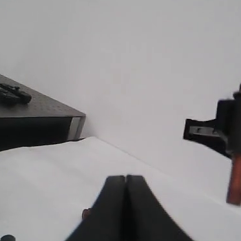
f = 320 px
**Question:** Is the point at <58, 58> more in the foreground than the point at <216, 188>?
**Answer:** no

**Question:** Which of these is closer to the viewer: the point at <6, 20> or the point at <121, 193>? Answer in a sentence.
**Answer:** Between the point at <6, 20> and the point at <121, 193>, the lens is nearest to the point at <121, 193>.

**Question:** does the camera sit more than 120 centimetres from the point at <209, 179>
**Answer:** no

**Question:** Who's closer to the camera, the point at <35, 57> or the point at <68, 133>? Answer in a sentence.
**Answer:** Comparing the point at <35, 57> and the point at <68, 133>, the smaller distance from the camera belongs to the point at <68, 133>.

**Question:** Checking: how far is the point at <35, 57> from the point at <68, 133> in centimetres? Answer in a sentence.
**Answer:** A straight line from the point at <35, 57> to the point at <68, 133> would be 31.3 centimetres long.

**Question:** What's the length of the vector from the point at <209, 179> to the point at <58, 58> in centimetres? Answer in a sentence.
**Answer:** As the crow flies, the point at <209, 179> to the point at <58, 58> is 57.5 centimetres.

